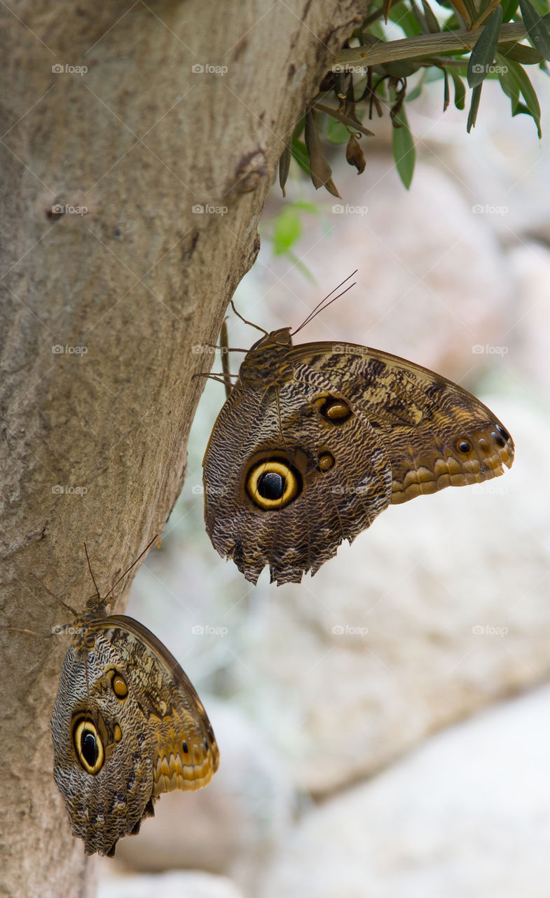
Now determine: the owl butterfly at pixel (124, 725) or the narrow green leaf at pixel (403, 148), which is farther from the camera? the narrow green leaf
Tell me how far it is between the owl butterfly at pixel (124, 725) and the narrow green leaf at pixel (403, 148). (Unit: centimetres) approx. 23 centimetres
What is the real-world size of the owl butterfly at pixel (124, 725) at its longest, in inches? approx. 3 inches
